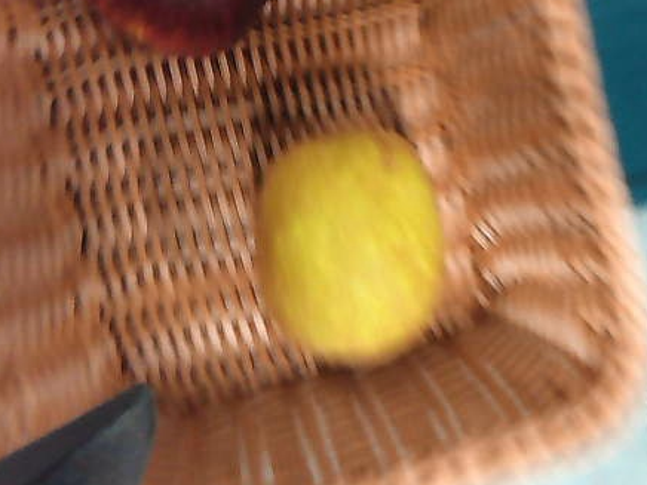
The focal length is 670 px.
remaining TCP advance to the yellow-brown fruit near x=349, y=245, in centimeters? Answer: 7.4
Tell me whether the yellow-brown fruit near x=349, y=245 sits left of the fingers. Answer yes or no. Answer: Yes.
